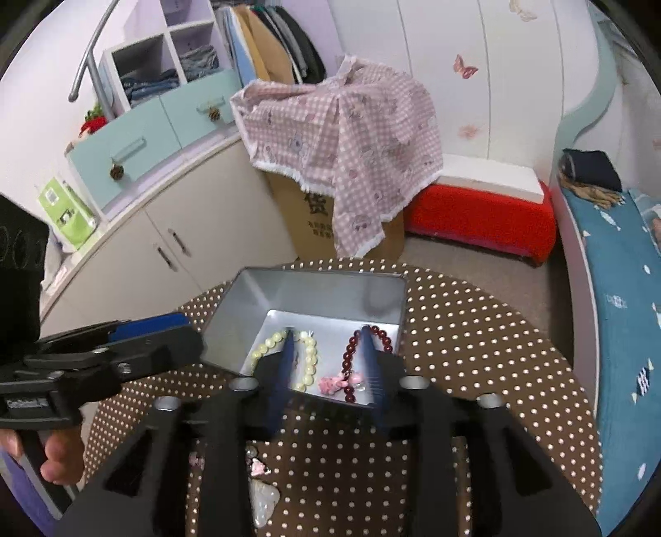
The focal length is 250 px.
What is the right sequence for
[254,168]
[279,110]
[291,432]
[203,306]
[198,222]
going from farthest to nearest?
[254,168] > [198,222] > [279,110] > [203,306] > [291,432]

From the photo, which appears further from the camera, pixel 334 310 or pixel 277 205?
pixel 277 205

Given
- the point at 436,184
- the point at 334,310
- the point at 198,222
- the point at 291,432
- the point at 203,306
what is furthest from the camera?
the point at 436,184

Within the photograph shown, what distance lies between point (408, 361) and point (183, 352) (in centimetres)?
16.8

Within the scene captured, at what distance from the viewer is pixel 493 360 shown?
0.17 m

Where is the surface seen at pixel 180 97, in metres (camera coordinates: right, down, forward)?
(-0.532, -0.657, 0.658)

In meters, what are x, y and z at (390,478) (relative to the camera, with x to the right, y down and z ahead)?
(0.046, 0.142, 0.134)

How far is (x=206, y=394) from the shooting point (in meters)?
0.21

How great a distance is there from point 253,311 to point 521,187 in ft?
3.86

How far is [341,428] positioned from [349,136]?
2.277 feet

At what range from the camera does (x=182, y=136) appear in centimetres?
73.6

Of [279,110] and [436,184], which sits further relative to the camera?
[436,184]

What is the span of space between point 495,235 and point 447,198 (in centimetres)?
29.8

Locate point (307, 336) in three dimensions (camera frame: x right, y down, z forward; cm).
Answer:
(-1.6, 5.5, 22.8)

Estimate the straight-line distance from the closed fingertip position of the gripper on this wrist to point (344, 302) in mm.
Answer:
88

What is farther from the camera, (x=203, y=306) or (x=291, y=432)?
(x=203, y=306)

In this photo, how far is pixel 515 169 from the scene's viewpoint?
3.101ft

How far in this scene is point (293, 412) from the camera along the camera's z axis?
0.19 m

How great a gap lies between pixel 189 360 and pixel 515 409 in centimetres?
22.2

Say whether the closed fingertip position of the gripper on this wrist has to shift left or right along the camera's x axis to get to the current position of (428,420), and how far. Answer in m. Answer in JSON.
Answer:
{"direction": "right", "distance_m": 0.027}

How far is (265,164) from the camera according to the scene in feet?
2.84

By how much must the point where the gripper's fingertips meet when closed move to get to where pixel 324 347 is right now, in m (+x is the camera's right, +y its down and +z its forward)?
(-0.002, 0.027, 0.094)

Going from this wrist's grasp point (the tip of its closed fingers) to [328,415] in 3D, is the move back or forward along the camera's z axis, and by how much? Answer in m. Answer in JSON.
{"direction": "forward", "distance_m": 0.048}

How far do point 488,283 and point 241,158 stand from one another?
120.1 cm

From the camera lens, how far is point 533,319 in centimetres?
81.7

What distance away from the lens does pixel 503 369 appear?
0.16 metres

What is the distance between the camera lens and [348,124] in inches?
24.64
